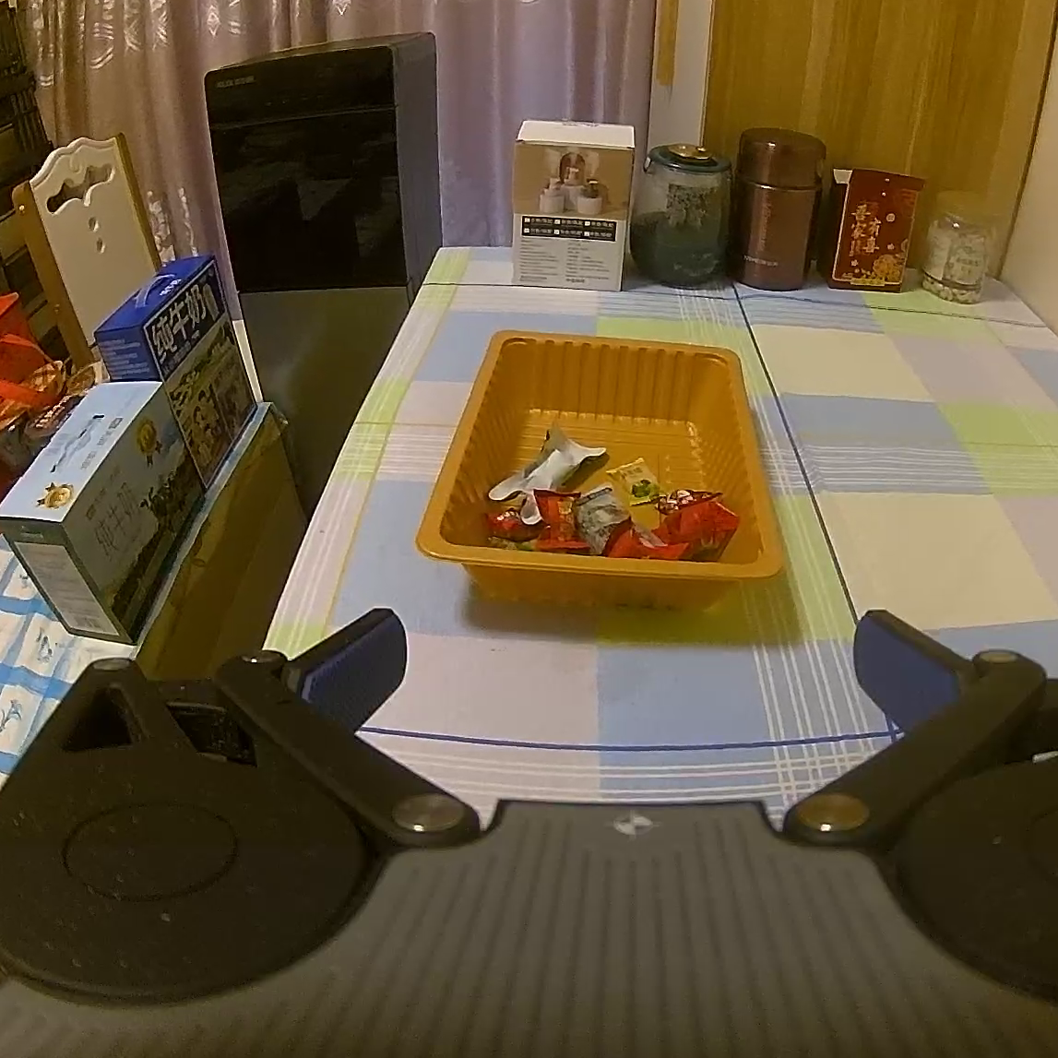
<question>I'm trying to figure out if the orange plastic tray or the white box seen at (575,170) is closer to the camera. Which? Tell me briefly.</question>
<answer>The orange plastic tray, I think.</answer>
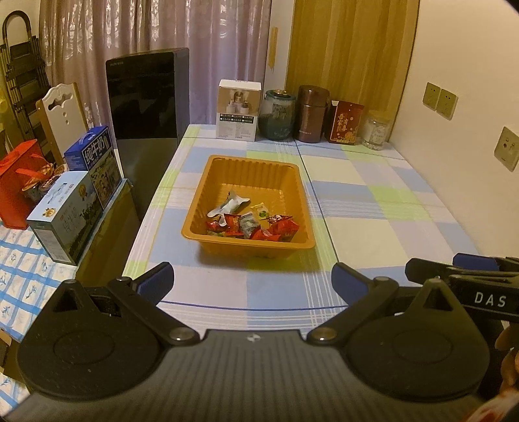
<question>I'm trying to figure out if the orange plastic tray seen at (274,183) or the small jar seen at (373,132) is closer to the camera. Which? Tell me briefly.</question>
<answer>The orange plastic tray, I think.</answer>
